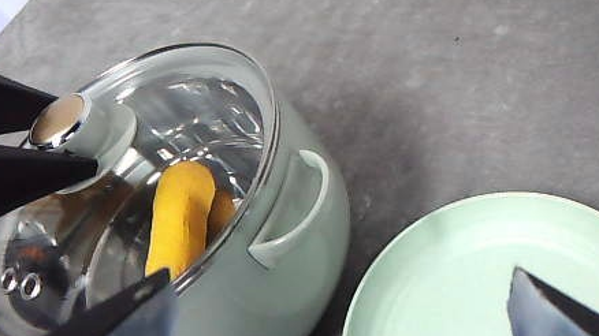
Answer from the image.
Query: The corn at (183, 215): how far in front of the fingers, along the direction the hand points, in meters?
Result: 0.287 meters.
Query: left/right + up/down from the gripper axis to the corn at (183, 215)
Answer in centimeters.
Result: 11.4 centimeters to the left / 12.3 centimeters down.
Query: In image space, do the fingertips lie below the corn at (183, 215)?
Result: Yes.
